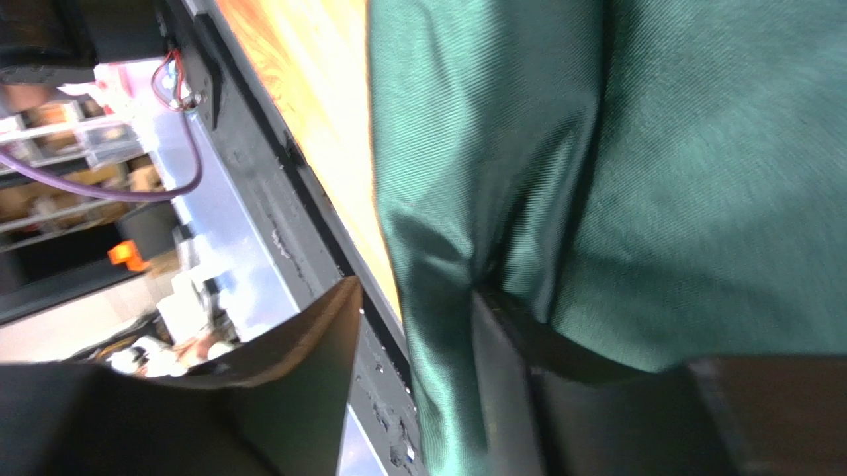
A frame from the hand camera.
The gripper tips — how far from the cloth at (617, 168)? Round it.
0.07 meters
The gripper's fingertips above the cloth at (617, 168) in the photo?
no
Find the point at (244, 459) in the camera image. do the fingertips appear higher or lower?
higher
